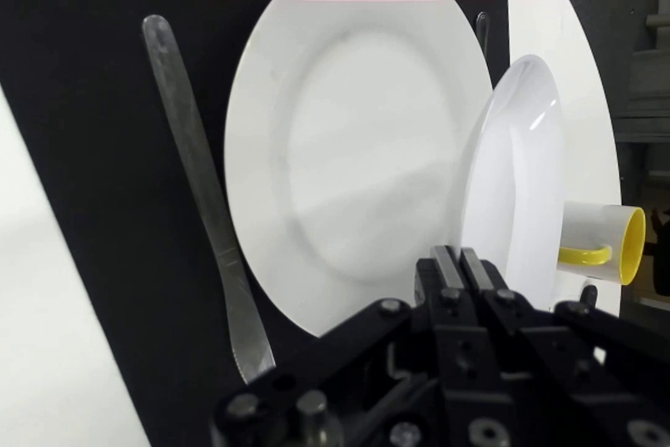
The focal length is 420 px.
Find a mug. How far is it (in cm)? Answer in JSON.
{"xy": [603, 228], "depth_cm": 42.9}
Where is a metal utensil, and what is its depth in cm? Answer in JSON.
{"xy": [254, 357], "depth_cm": 24.8}
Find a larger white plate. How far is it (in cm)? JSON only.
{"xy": [361, 92], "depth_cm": 26.6}
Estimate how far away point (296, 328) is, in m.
0.266
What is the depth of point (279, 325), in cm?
25.7
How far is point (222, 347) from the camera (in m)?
0.235
